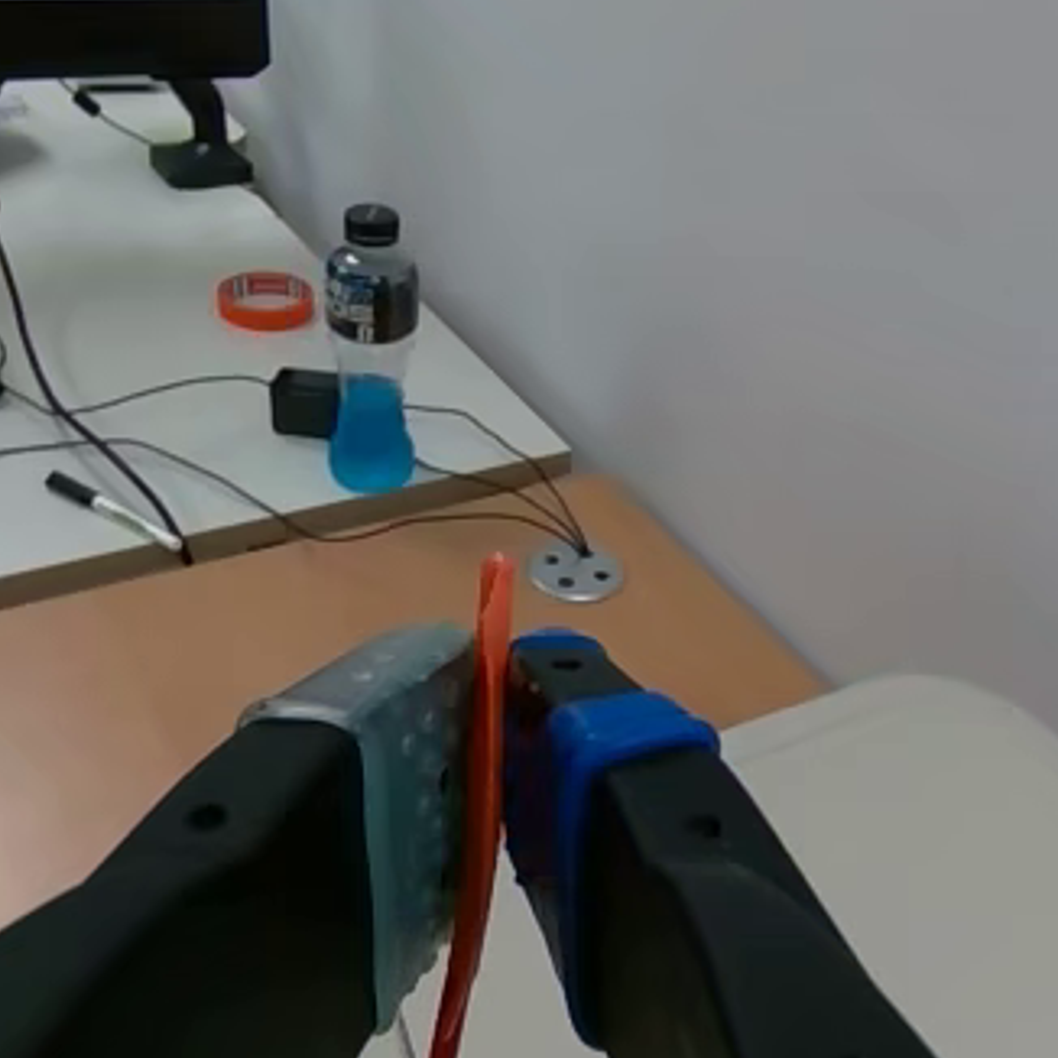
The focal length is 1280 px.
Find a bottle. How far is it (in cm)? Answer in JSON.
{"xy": [371, 280], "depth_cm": 90.6}
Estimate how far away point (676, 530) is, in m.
1.03
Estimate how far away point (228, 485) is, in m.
0.99
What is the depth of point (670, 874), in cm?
8.4
